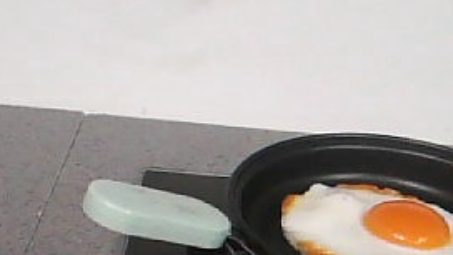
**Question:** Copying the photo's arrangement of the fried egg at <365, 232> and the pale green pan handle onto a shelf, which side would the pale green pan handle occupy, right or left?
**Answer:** Left

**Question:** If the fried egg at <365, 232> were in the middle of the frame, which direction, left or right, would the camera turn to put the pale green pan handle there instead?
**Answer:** Left

